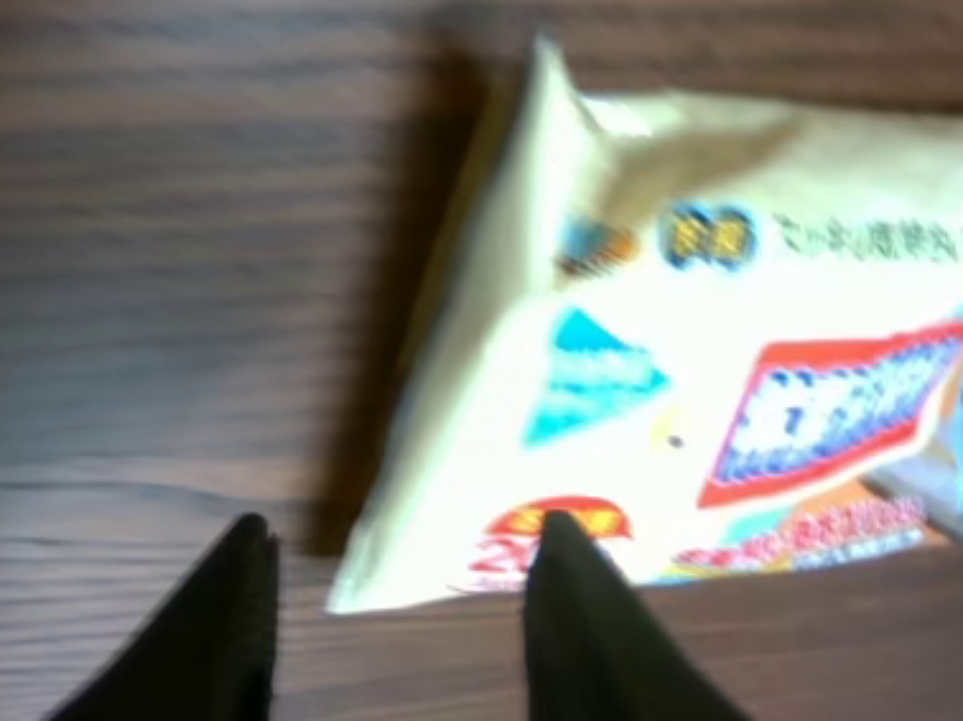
- What left/right and up/down correction puts the packet dead ahead of the jaws in centimeters?
= right by 6.9, up by 0.4
- What is the projected distance from the fingertips to the packet along the approach direction in centimeters?
= 6.6
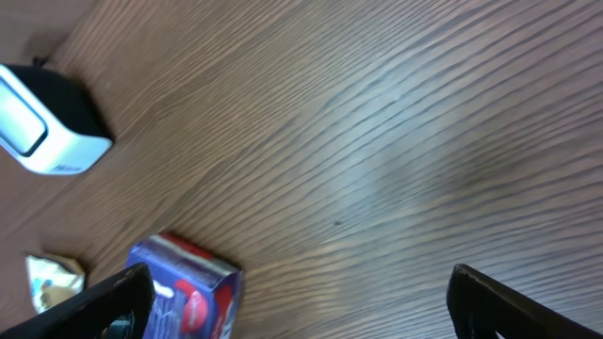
- What is the projected distance from the fingertips to the red-and-blue packet along the approach direction in centimeters?
= 15.2
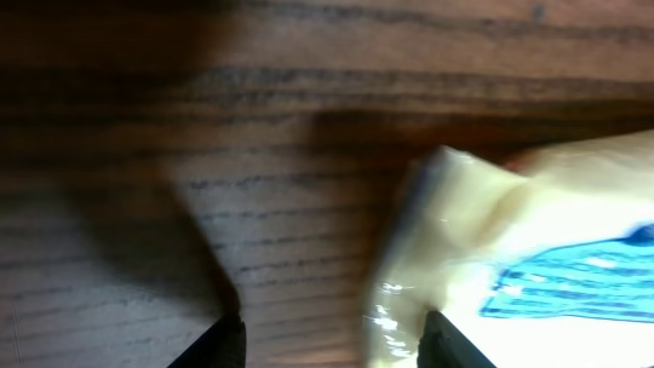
- What is the projected distance from the fingertips to the white Pantene tube along the approach direction in centimeters?
= 1.1
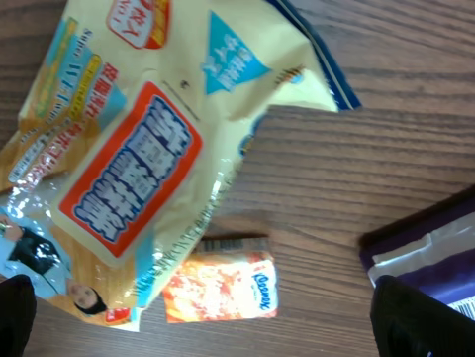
- What is the projected distance from the fingertips to the packet at [221, 288] along the approach direction in centimeters?
= 7.9
